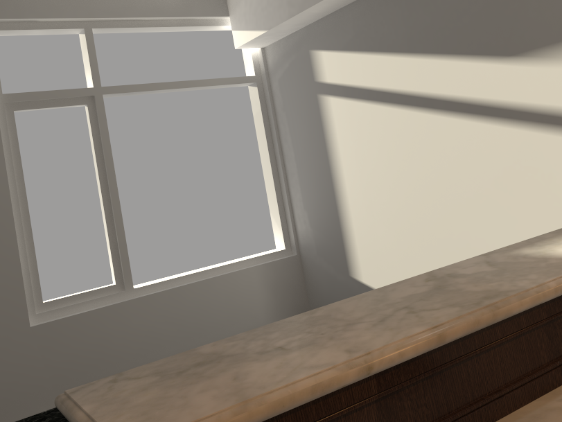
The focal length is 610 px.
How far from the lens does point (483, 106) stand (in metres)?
3.63

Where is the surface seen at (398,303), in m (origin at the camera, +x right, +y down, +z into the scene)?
(0.22, 0.17, 1.17)

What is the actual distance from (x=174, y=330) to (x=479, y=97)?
2.89 metres

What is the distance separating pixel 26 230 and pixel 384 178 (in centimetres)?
262

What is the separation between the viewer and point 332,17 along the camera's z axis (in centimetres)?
460

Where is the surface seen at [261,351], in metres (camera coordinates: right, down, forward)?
(-0.03, 0.22, 1.01)

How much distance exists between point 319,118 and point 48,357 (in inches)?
107

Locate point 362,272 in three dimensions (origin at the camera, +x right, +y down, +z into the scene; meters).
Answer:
(0.63, 0.48, 4.91)

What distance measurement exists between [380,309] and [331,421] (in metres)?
0.30

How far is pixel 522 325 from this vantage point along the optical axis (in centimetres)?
111

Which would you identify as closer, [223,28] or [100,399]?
[100,399]

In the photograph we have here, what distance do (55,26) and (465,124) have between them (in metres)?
3.09

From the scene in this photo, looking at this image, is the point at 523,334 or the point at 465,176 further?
the point at 465,176

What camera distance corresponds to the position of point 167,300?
16.1ft

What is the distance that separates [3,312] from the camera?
13.9ft

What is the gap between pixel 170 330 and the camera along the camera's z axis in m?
4.91

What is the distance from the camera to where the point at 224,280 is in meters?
5.18

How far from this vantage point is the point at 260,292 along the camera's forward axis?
537cm

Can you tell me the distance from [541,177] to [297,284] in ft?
8.68

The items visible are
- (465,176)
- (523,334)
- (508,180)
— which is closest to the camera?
(523,334)

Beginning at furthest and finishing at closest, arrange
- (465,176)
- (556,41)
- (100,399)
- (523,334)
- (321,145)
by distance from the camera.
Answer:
(321,145), (465,176), (556,41), (523,334), (100,399)

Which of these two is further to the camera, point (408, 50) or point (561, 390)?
point (408, 50)

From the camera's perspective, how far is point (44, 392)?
4.37 m
